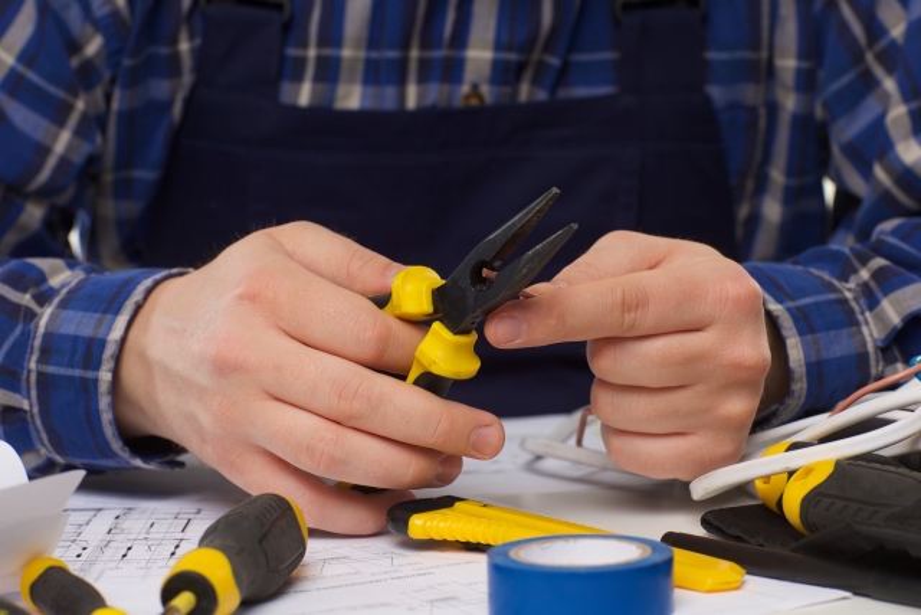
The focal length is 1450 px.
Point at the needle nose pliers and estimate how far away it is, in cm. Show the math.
Pixel: (468, 295)
Opposite edges: (406, 380), (559, 190)
Size in the image = sqrt((559 - 406)^2 + (380 - 190)^2) = 244 px
Actual size ≈ 9.7 cm
Distance = focal length * actual size / size in the image = 1450 * 9.7 / 244 = 57.6 cm
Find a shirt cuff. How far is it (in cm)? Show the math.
Pixel: (89, 372)
Opposite edges: (84, 467), (94, 274)
Size in the image = sqrt((94 - 84)^2 + (467 - 274)^2) = 193 px
Actual size ≈ 9.4 cm
Distance = focal length * actual size / size in the image = 1450 * 9.4 / 193 = 70.6 cm
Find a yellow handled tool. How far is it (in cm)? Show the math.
Pixel: (534, 524)
Opposite edges: (390, 507), (744, 573)
Size in the image = sqrt((744 - 390)^2 + (573 - 507)^2) = 360 px
Actual size ≈ 14.3 cm
Distance = focal length * actual size / size in the image = 1450 * 14.3 / 360 = 57.6 cm
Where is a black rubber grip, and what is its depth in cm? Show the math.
Pixel: (259, 543)
Opposite edges: (258, 496), (259, 599)
Size in the image = sqrt((259 - 258)^2 + (599 - 496)^2) = 103 px
Actual size ≈ 3.7 cm
Distance = focal length * actual size / size in the image = 1450 * 3.7 / 103 = 52.1 cm
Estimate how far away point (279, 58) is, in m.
0.93
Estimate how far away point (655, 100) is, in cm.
94.4
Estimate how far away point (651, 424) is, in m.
0.64
